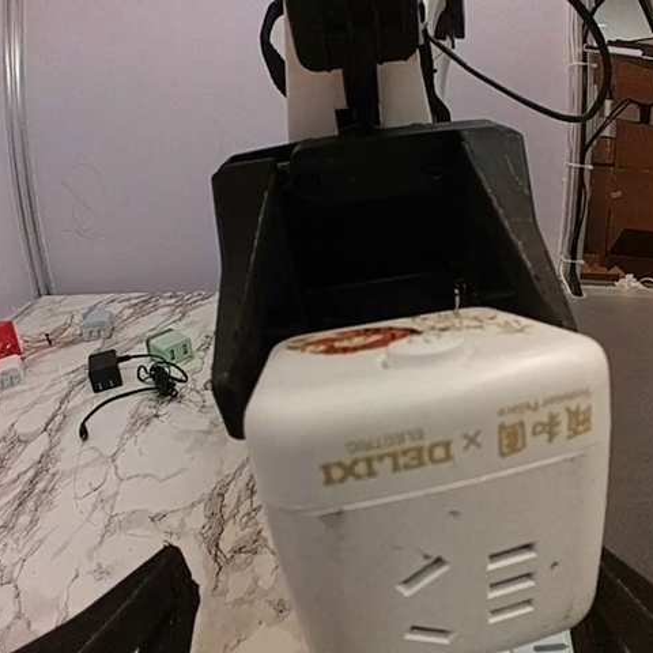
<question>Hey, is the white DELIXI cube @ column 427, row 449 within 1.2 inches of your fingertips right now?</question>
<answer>no</answer>
